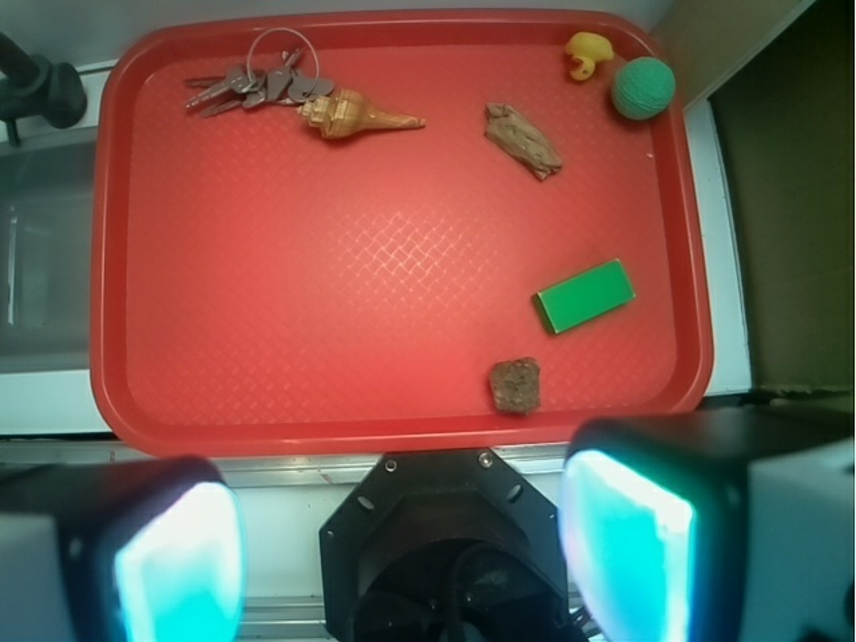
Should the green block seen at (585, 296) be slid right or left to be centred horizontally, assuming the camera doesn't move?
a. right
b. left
b
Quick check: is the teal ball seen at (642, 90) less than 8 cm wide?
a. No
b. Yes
b
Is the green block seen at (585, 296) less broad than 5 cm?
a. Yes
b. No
a
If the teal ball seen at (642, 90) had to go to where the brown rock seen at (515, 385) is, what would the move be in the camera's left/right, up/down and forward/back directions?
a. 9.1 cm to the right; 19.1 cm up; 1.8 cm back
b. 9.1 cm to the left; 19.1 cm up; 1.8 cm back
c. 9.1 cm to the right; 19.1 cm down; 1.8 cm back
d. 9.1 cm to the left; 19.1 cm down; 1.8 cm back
d
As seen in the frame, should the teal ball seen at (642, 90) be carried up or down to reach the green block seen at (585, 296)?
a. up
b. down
b
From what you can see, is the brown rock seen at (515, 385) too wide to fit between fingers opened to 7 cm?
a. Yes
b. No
b
